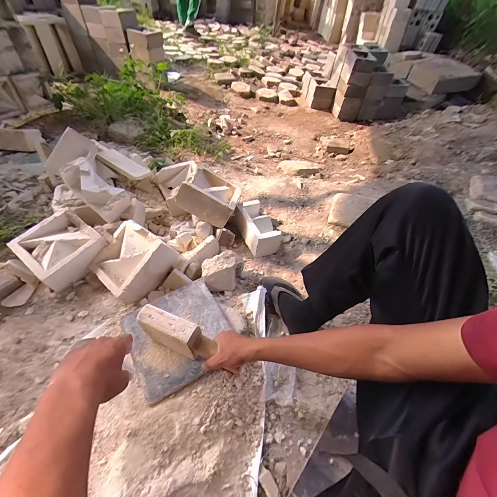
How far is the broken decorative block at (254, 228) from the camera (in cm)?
98.7
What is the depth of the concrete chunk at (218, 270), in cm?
81.6
